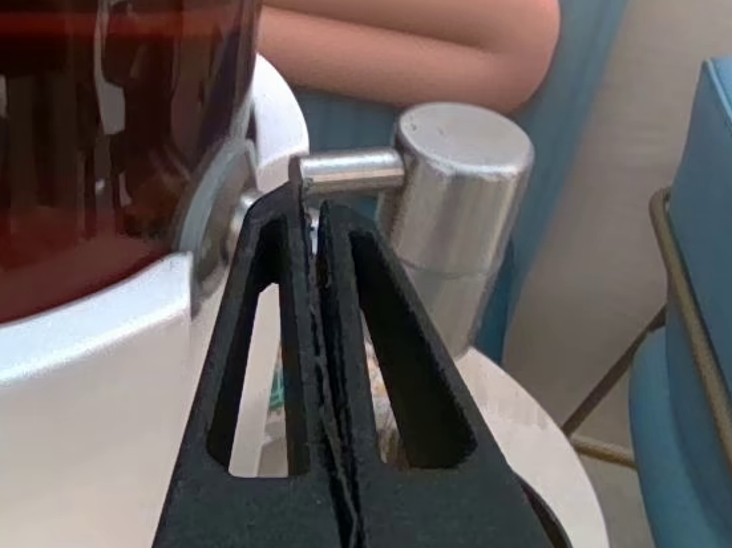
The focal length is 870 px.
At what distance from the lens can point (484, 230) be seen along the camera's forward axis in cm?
17.8

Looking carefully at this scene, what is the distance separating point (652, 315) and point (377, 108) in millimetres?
523

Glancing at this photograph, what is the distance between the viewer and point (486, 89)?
1.120 m

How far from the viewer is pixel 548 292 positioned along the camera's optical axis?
137.6cm

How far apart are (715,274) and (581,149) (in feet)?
1.271

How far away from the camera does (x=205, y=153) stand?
18.1cm

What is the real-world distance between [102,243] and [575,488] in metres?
0.382

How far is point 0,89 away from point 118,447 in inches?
3.05

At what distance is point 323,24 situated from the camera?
110.3cm

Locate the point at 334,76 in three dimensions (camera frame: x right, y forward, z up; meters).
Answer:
(-0.045, 1.136, 0.260)

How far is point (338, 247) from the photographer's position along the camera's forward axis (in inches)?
5.03

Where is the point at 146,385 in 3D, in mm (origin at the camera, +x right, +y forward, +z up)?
(-44, 168, -22)

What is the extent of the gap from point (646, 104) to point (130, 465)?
110.9 centimetres

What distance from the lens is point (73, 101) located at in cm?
14.9

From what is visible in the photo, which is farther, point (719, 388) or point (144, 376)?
point (719, 388)

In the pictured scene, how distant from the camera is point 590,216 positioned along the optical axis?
4.226ft

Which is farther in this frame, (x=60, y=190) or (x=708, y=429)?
(x=708, y=429)

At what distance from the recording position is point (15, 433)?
0.520ft

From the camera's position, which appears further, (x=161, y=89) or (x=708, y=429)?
(x=708, y=429)

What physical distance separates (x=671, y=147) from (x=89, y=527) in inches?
44.99

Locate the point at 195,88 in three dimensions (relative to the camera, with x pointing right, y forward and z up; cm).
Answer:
(-3.5, 17.5, 3.8)
